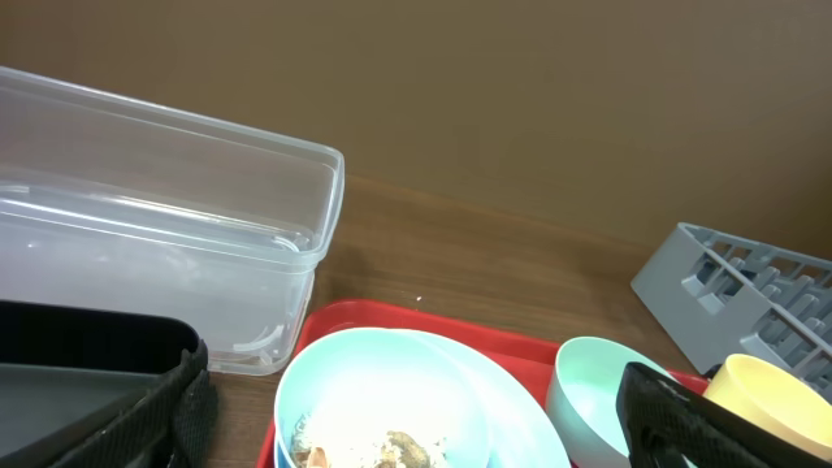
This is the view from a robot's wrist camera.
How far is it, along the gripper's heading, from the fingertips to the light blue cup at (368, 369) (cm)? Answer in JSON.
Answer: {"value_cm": 13.8}
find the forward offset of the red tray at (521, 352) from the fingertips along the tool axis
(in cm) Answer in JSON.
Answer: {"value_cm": 22.0}
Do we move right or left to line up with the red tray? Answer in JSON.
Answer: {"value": "right"}
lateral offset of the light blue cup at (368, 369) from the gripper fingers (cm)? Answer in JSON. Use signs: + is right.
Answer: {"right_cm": -3.1}
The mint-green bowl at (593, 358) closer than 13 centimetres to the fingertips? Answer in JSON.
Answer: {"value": false}
